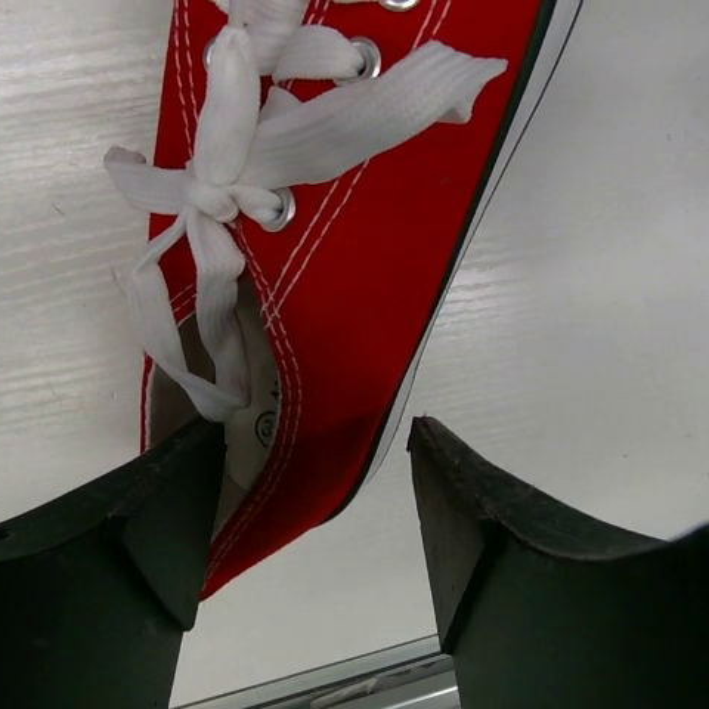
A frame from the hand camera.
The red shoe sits 6.5 centimetres from the gripper's fingertips.
